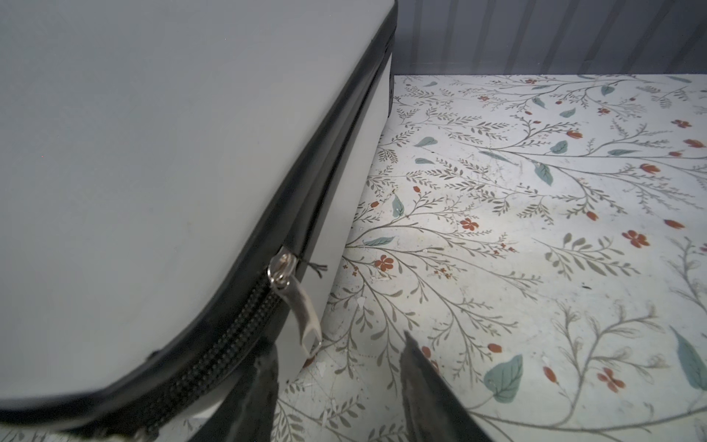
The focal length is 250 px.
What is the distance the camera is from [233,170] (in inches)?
2.98

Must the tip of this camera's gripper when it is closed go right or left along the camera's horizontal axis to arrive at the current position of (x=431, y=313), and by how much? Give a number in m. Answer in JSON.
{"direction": "right", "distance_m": 0.070}

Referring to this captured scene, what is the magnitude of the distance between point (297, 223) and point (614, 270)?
0.819 feet

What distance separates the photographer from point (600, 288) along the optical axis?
18.5 centimetres

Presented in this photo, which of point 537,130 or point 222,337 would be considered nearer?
point 222,337

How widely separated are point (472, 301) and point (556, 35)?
0.468m

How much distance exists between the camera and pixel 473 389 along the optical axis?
155 millimetres

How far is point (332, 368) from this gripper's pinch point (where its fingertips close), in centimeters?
9.2

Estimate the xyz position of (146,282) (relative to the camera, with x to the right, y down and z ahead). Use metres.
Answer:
(-0.047, 0.015, 0.061)

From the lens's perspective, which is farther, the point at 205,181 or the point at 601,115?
the point at 601,115

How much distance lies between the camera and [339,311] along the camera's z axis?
19.7 cm

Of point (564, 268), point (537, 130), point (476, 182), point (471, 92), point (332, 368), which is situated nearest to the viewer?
point (332, 368)

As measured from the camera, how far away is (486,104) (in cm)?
37.0

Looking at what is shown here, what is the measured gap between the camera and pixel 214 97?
67 millimetres

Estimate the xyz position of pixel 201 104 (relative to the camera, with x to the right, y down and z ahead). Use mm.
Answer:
(-36, -27, 64)

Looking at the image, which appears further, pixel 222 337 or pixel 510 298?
pixel 510 298

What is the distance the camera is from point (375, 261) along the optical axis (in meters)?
0.222

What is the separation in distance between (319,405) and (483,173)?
264 millimetres

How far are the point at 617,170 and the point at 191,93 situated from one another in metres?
0.380

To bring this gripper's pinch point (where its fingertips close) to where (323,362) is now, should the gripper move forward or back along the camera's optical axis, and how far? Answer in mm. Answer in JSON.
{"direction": "forward", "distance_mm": 81}

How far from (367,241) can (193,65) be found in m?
0.195

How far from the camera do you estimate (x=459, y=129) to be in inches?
13.29

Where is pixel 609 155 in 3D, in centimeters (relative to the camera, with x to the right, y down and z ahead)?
(29.6, -6.1, 27.2)

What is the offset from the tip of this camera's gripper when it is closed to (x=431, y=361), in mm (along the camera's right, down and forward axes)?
(63, 42, 73)

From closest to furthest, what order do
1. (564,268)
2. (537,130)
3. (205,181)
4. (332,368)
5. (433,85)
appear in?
1. (205,181)
2. (332,368)
3. (564,268)
4. (537,130)
5. (433,85)

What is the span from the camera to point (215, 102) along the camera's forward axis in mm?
67

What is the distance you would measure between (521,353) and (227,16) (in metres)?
0.226
